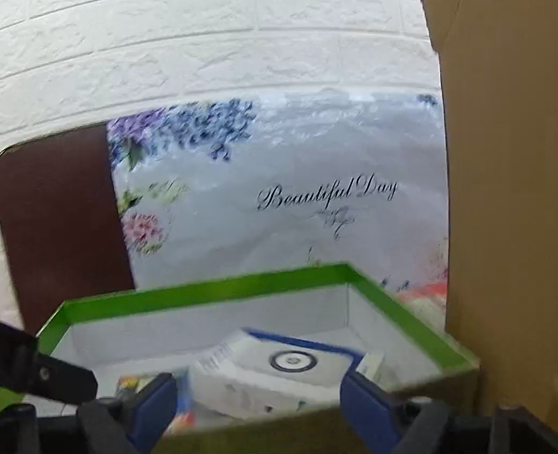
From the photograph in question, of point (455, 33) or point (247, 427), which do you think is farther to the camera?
point (455, 33)

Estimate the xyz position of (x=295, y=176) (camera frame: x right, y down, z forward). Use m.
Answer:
(0.018, -0.057, 0.446)

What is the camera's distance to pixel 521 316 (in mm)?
151

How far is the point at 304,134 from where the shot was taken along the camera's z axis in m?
0.443

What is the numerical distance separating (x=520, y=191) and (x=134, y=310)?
12.34 inches

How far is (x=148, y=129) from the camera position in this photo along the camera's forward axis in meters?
0.416

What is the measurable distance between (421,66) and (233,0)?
0.820 ft

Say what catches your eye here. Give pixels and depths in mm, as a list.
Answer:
- green-rimmed box (200, 289): 347 mm
- white HP box (270, 370): 250 mm

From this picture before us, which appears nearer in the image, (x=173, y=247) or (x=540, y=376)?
(x=540, y=376)

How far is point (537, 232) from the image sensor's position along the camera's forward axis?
138 millimetres

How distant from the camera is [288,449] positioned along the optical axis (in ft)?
0.530

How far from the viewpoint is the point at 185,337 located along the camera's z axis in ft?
1.145

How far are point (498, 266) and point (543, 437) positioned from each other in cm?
12.4

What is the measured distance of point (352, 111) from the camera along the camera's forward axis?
0.449 metres

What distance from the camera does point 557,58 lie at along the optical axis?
10.6cm

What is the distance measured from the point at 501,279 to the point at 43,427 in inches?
7.52

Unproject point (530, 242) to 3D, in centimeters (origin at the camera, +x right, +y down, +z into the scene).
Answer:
(10.5, 0.3, 14.3)

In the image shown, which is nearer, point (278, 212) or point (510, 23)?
point (510, 23)
